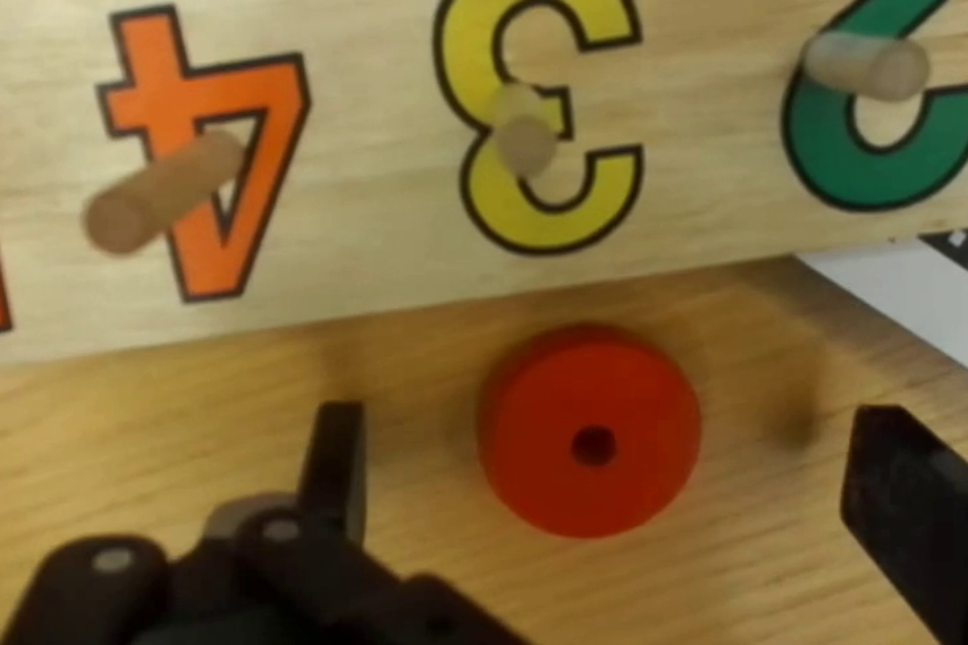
Q: How wide do my fingers need to spread to hold the red token located at (591, 407)? Give it in metres.
A: The red token located at (591, 407): about 0.036 meters.
Q: Compute the depth of the red token located at (591, 407) in camera coordinates. Give it in metres.
A: Estimated at 0.156 meters.
